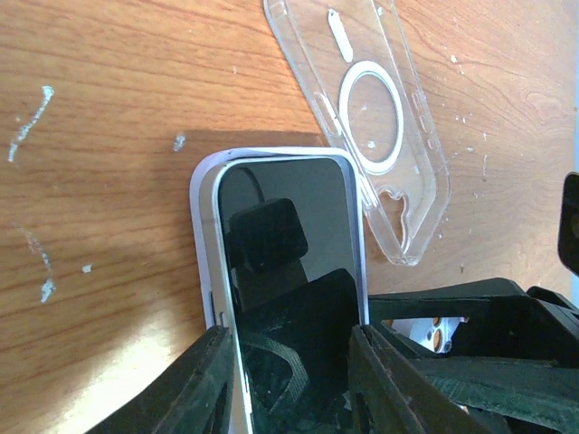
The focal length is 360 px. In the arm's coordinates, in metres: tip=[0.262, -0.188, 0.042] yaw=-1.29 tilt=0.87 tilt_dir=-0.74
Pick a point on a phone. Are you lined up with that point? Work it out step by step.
Phone: pixel (278, 217)
Going straight down, the gripper lands at: (250, 331)
Error right in the image ~ 0.013 m
Error up in the image ~ 0.035 m
Image right, in the arm's axes = (cos(yaw), sin(yaw)) = (cos(-1.29), sin(-1.29)) = (0.277, -0.961)
Image up, in the arm's axes = (-sin(yaw), cos(yaw)) = (0.961, 0.277)
Move = error right * image right + error up * image up = 0.013 * (0.277, -0.961) + 0.035 * (0.961, 0.277) = (0.037, -0.003) m
New position = tip + move = (0.262, -0.188) + (0.037, -0.003) = (0.299, -0.191) m
Length of the move = sqrt(0.037**2 + (-0.003)**2) = 0.037 m
Lined up (within 0.02 m)? 0.037 >= 0.02, so no
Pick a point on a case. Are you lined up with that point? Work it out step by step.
Case: pixel (345, 49)
Going straight down, the gripper lands at: (250, 331)
Error right in the image ~ 0.067 m
Error up in the image ~ 0.111 m
Image right, in the arm's axes = (cos(yaw), sin(yaw)) = (cos(-1.29), sin(-1.29)) = (0.277, -0.961)
Image up, in the arm's axes = (-sin(yaw), cos(yaw)) = (0.961, 0.277)
Move = error right * image right + error up * image up = 0.067 * (0.277, -0.961) + 0.111 * (0.961, 0.277) = (0.125, -0.034) m
New position = tip + move = (0.262, -0.188) + (0.125, -0.034) = (0.387, -0.222) m
Length of the move = sqrt(0.125**2 + (-0.034)**2) = 0.130 m
Lined up (within 0.02 m)? 0.130 >= 0.02, so no
